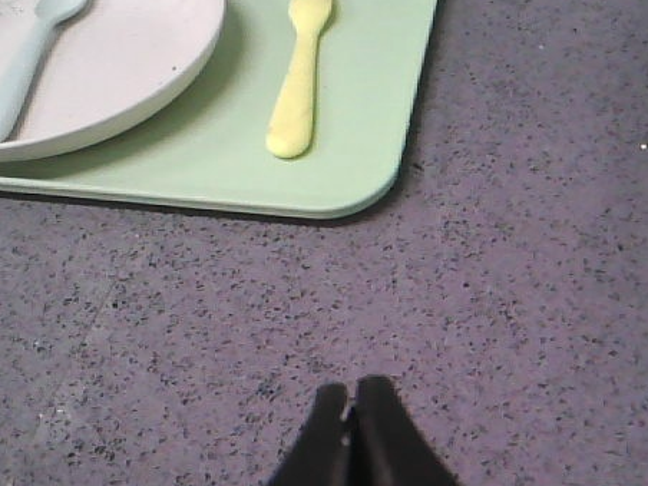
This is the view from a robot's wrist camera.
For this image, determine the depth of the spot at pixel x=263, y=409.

I'd say 26.8 centimetres.

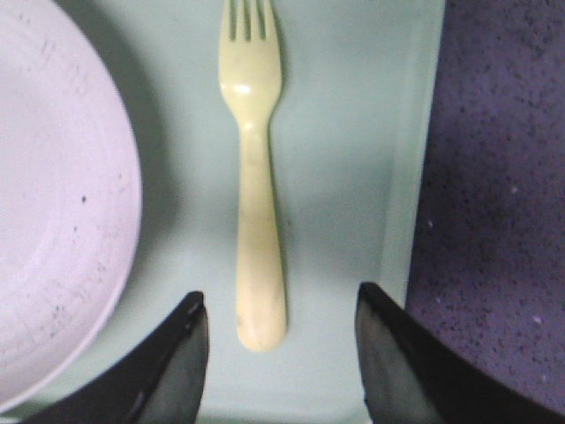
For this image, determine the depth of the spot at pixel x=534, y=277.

I'd say 20.1 centimetres.

